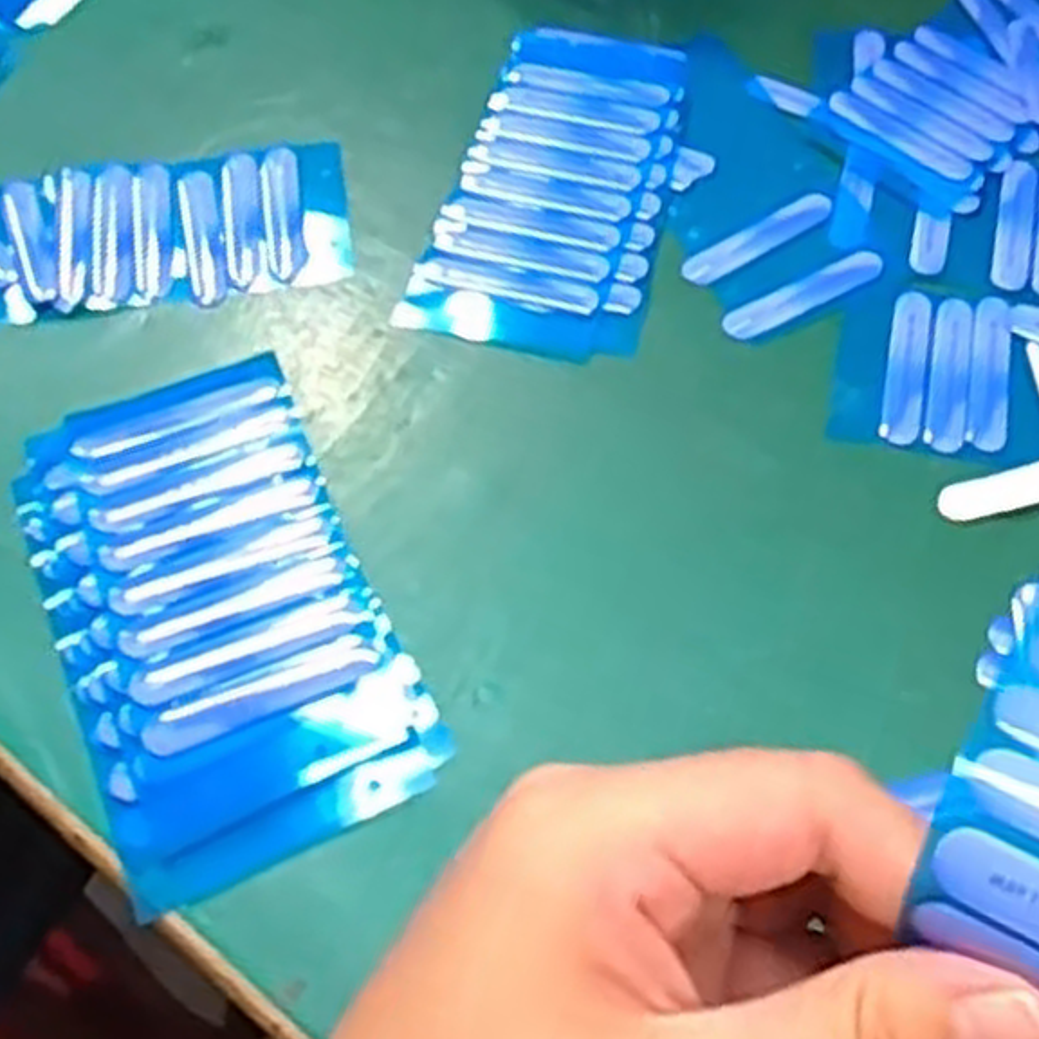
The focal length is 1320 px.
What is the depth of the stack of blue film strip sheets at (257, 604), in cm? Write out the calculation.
Edges: (101, 406), (306, 851)
Real size ≈ 11.6 cm
Size in pixels = √((306 - 101)² + (851 - 406)²) = 490 px
Depth = focal length × real size / size in pixels = 1320 × 11.6 / 490 = 31.2 cm
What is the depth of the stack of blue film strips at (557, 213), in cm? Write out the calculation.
Edges: (594, 35), (513, 350)
Real size ≈ 9.8 cm
Size in pixels = √((594 - 513)² + (350 - 35)²) = 325 px
Depth = focal length × real size / size in pixels = 1320 × 9.8 / 325 = 39.8 cm
